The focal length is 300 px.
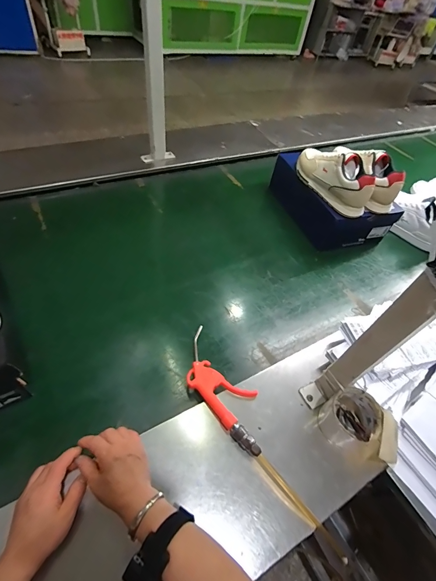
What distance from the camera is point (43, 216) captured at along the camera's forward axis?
79.8 cm

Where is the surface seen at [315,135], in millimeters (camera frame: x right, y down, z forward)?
(435, -695, 1326)

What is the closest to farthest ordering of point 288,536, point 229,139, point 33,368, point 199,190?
1. point 288,536
2. point 33,368
3. point 199,190
4. point 229,139

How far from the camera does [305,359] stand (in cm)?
60.1

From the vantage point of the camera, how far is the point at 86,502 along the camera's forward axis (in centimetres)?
43.0

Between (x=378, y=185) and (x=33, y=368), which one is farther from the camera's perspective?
(x=378, y=185)

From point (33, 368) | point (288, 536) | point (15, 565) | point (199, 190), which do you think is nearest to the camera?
point (15, 565)

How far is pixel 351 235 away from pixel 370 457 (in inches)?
22.92

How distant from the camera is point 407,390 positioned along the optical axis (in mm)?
570

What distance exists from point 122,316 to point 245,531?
1.435 feet

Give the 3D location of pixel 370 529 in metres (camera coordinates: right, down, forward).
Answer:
(0.349, 0.549, 0.679)

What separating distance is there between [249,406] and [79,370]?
0.32 meters

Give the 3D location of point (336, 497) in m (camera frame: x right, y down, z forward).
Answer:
(0.182, 0.318, 0.454)

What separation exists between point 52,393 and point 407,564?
789 mm

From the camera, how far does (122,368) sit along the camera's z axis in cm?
57.5

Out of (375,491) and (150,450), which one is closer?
(150,450)

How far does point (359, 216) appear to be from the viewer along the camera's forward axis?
78.4 cm

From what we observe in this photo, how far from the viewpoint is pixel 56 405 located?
515 millimetres

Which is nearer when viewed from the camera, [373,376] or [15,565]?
[15,565]

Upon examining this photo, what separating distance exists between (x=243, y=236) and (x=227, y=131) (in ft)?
1.81

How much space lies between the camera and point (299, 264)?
0.82 m

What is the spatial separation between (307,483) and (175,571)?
23.6 cm

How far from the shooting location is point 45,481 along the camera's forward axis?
382mm
